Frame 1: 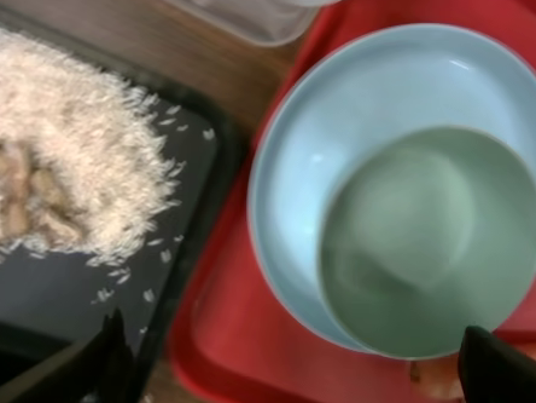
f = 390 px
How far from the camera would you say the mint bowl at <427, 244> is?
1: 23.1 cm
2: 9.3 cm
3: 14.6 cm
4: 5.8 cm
1: 23.1 cm
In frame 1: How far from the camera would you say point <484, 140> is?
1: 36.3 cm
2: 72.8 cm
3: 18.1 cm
3: 18.1 cm
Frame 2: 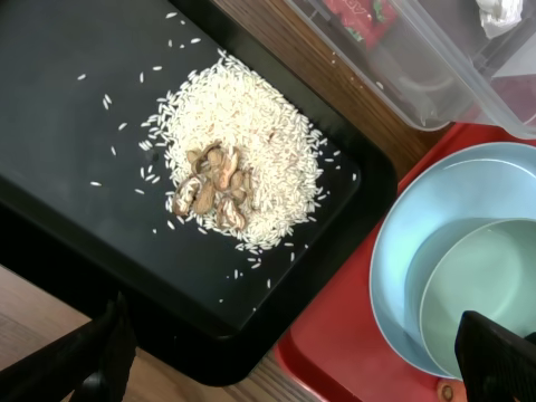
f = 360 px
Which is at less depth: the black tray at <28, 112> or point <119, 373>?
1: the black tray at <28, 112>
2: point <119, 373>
2: point <119, 373>
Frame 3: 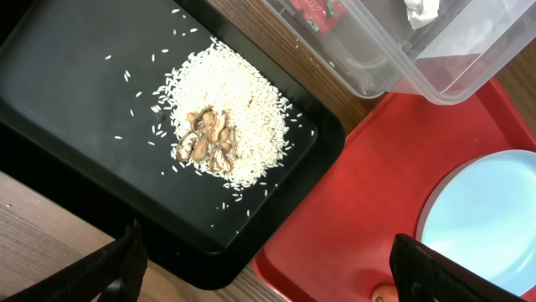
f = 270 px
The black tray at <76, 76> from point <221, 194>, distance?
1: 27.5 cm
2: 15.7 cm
2: 15.7 cm
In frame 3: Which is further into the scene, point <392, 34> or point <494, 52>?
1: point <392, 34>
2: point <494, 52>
1: point <392, 34>
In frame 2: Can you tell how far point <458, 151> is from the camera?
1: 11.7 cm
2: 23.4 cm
2: 23.4 cm
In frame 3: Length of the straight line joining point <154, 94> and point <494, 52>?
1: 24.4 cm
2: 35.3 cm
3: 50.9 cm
1: 24.4 cm
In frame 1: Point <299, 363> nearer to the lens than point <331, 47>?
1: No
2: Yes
1: No
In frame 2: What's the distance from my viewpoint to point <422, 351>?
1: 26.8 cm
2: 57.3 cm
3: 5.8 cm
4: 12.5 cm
1: 26.8 cm
